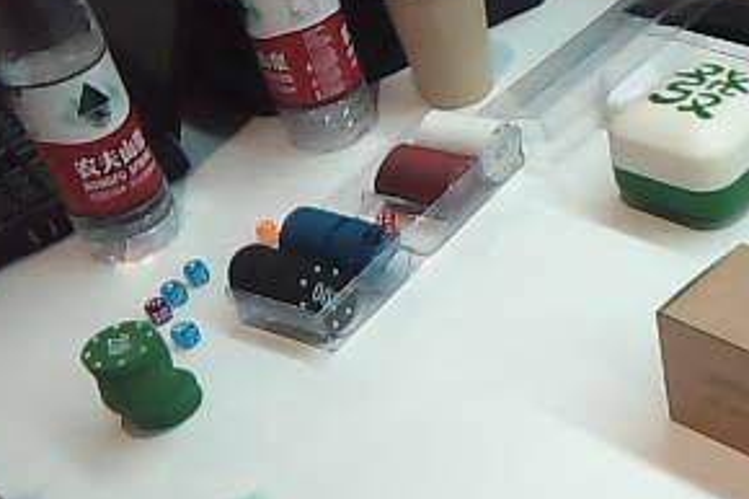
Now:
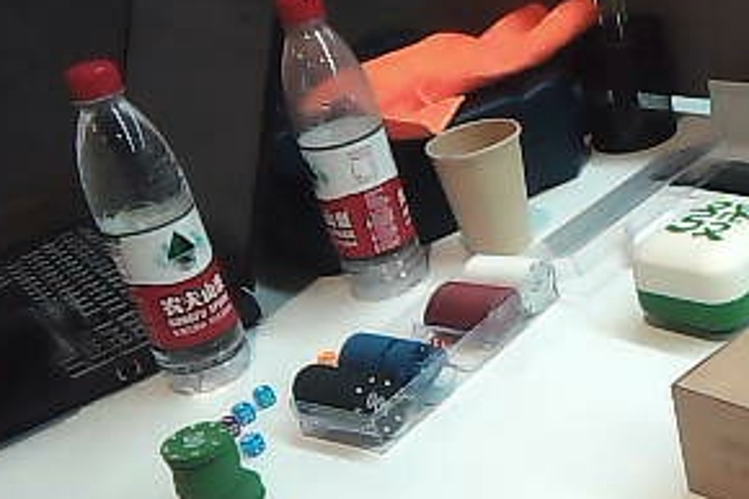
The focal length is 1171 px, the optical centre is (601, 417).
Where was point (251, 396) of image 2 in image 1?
[182, 273]
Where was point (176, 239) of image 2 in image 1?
[87, 91]
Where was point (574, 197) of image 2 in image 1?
[540, 32]
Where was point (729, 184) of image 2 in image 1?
[716, 25]
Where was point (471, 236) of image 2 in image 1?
[425, 84]
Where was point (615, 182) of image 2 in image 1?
[589, 17]
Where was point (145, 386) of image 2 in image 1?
[62, 250]
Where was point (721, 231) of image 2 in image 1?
[711, 106]
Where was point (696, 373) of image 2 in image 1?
[683, 299]
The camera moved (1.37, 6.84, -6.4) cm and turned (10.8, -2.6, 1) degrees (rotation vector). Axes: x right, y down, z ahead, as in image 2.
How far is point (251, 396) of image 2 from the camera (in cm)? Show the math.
Same point in image 1: (182, 273)
Lens distortion: small
Without the rotation = (182, 273) rotated by (-10.8, 2.6, -1) degrees = (242, 502)
Shift in y = 502 - 396 = 106 px
Pixels from centre = 502 - 417 = 85 px
Depth = (focal length * move down - pixels from centre * move ahead) / shift = (1171 * 6.84 - 85 * (-6.4)) / 106 = (8009.64 - (-544)) / 106 = 8553.64 / 106 = 80.7 cm
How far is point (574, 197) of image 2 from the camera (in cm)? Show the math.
Same point in image 1: (540, 32)
Lens distortion: small
Without the rotation = (540, 32) rotated by (-10.8, 2.6, -1) degrees = (590, 266)
Shift in y = 266 - 197 = 69 px
Pixels from centre = 266 - 417 = -151 px
Depth = (focal length * move down - pixels from centre * move ahead) / shift = (1171 * 6.84 - (-151) * (-6.4)) / 69 = (8009.64 - 966.4) / 69 = 7043.24 / 69 = 102.1 cm
